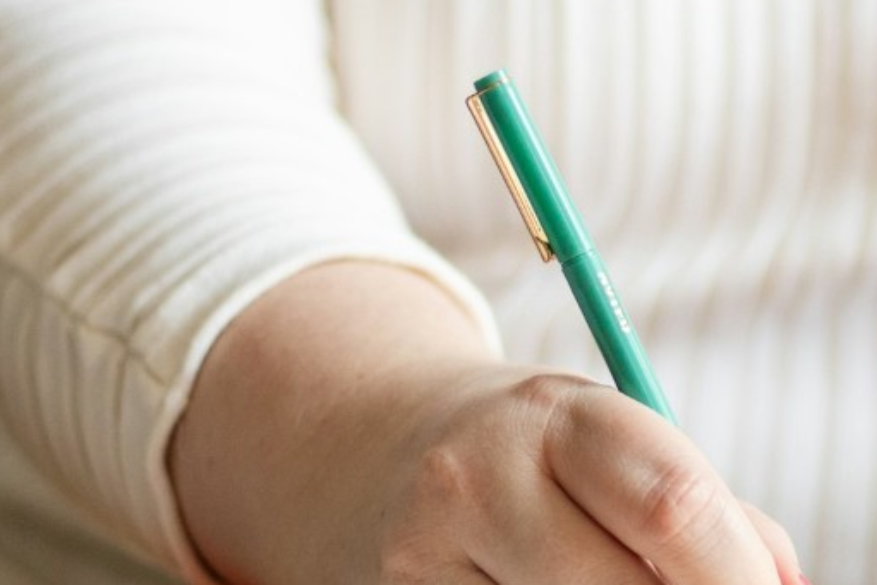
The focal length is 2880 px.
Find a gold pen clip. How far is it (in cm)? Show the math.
Pixel: (510, 177)
Edge pixels: (469, 93), (550, 258)
Span in pixels = √((550 − 469)² + (258 − 93)²) = 184 px
Real span ≈ 3.2 cm
Distance from the camera = focal length × real span / span in pixels = 2880 × 3.2 / 184 = 50.1 cm
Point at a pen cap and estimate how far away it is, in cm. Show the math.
Pixel: (527, 168)
Edge pixels: (486, 76), (572, 258)
Span in pixels = √((572 − 486)² + (258 − 76)²) = 201 px
Real span ≈ 3.5 cm
Distance from the camera = focal length × real span / span in pixels = 2880 × 3.5 / 201 = 50.1 cm
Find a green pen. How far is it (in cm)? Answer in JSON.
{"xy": [599, 306], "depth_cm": 49.7}
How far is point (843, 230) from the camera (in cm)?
73.0
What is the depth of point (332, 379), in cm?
54.8
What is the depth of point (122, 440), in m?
0.589
